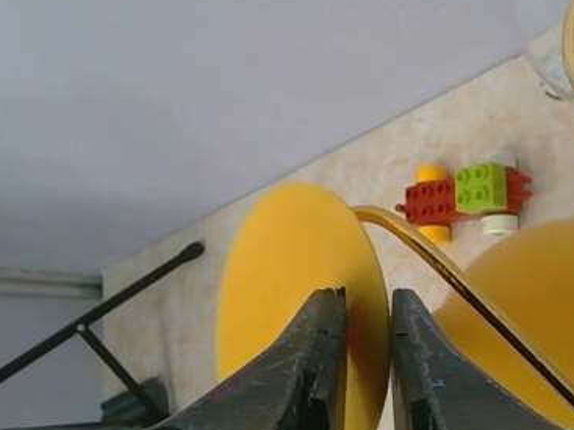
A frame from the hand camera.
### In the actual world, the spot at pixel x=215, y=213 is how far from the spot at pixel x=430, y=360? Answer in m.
Roughly 0.716 m in a straight line.

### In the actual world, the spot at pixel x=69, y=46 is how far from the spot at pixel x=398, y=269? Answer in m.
Roughly 0.306 m in a straight line.

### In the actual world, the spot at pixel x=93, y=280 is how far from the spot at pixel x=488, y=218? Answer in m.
Roughly 0.693 m in a straight line.

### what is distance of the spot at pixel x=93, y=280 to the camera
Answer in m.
Around 1.025 m.

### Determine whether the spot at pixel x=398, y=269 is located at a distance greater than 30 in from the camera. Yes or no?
no

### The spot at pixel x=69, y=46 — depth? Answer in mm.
The spot at pixel x=69, y=46 sits about 487 mm away.

